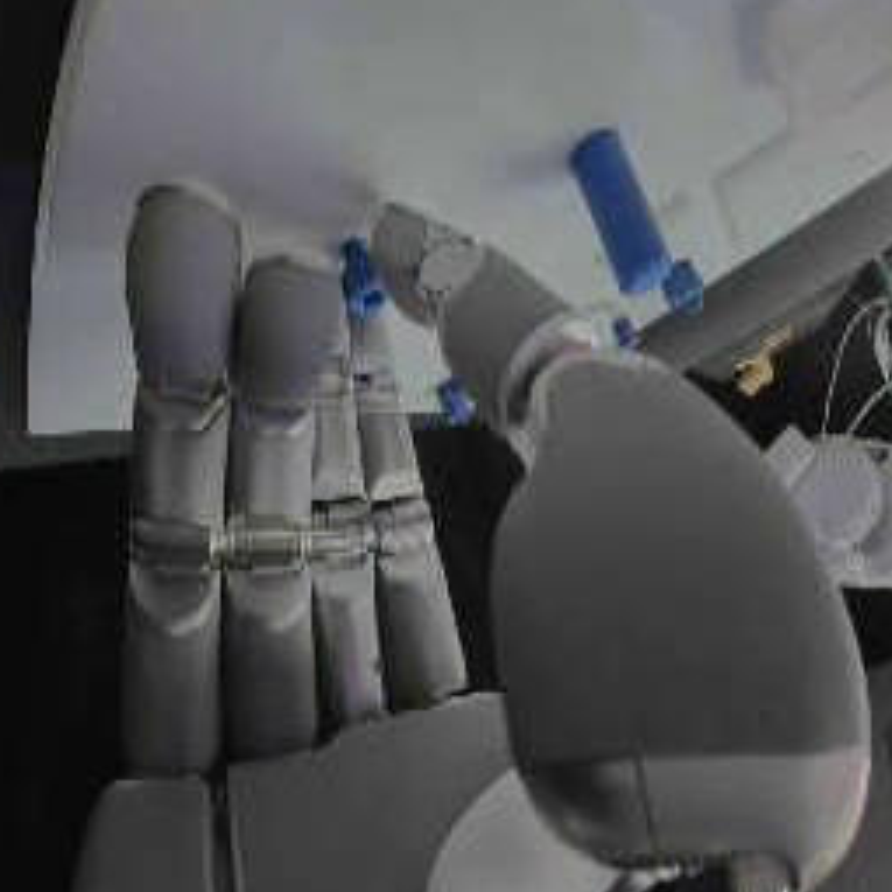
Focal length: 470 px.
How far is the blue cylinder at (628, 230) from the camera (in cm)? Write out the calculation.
Real span ≈ 4.0 cm
Edge pixels: (590, 134), (652, 290)
Span in pixels = √((652 − 590)² + (290 − 134)²) = 168 px
Distance from the camera = focal length × real span ÷ span in pixels = 470 × 4.0 ÷ 168 = 11.2 cm
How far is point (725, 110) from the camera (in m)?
0.143
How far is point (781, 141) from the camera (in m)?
0.170
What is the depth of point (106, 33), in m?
0.056
